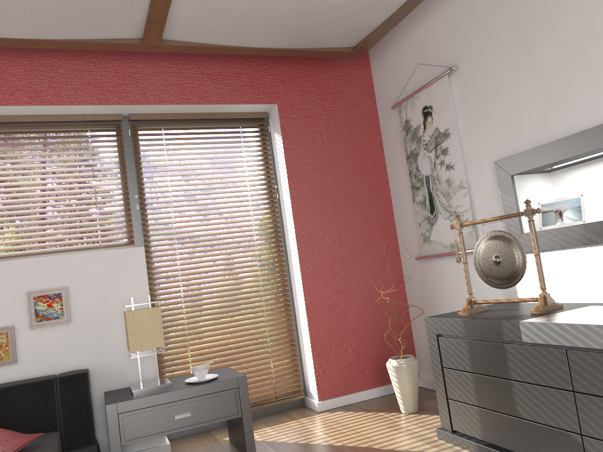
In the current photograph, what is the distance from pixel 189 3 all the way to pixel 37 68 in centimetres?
109

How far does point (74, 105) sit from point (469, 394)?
8.90ft

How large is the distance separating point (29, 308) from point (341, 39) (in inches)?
96.4

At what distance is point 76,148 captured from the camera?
3.27 metres

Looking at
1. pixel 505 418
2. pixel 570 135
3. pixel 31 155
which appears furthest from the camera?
pixel 31 155

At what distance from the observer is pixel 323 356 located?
3507mm

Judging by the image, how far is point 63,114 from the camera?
3258 millimetres

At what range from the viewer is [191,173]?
3.53 m

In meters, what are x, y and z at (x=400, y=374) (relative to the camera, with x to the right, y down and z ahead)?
(0.59, 0.88, 3.09)

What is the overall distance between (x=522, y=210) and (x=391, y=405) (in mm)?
1486

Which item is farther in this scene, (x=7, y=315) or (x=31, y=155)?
(x=31, y=155)

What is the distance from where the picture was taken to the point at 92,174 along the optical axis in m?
3.29

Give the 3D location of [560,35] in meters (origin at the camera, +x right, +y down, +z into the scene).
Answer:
(1.20, -0.88, 2.42)

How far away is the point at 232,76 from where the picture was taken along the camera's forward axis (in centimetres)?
354

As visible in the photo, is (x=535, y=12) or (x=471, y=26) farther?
(x=471, y=26)

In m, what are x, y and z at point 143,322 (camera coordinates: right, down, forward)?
(-0.83, 0.51, 2.74)

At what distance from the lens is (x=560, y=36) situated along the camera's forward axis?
2417 mm

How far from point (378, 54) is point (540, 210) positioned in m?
2.04

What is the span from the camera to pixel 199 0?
2.65 metres

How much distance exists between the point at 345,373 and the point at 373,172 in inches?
57.0

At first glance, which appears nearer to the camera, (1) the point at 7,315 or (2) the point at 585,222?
(2) the point at 585,222

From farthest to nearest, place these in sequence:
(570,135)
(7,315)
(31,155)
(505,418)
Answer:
1. (31,155)
2. (7,315)
3. (570,135)
4. (505,418)

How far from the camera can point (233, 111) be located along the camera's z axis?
144 inches
